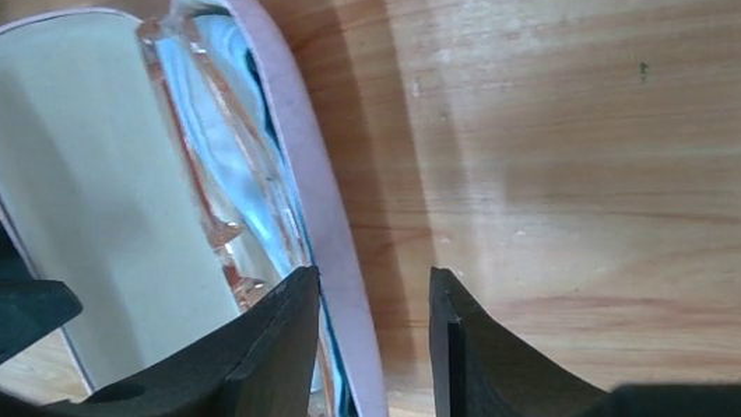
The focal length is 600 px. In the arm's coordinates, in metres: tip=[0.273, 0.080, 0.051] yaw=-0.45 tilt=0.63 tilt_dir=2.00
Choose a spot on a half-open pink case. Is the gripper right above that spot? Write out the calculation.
Half-open pink case: pixel (137, 121)
Spot straight below the gripper: (437, 218)
Offset right in the picture ≈ -0.093 m
Offset up in the picture ≈ 0.022 m
Picture right, in the arm's axes = (cos(yaw), sin(yaw)) = (cos(-0.45), sin(-0.45)) = (0.900, -0.435)
Picture up, in the arm's axes = (-sin(yaw), cos(yaw)) = (0.435, 0.900)
Move = offset right * picture right + offset up * picture up = -0.093 * (0.900, -0.435) + 0.022 * (0.435, 0.900) = (-0.074, 0.060) m
Goal = tip + move = (0.273, 0.080) + (-0.074, 0.060) = (0.199, 0.140) m
Distance to move = sqrt((-0.074)^2 + 0.060^2) = 0.095 m
Lined up (within 0.02 m)? 0.095 >= 0.02, so no
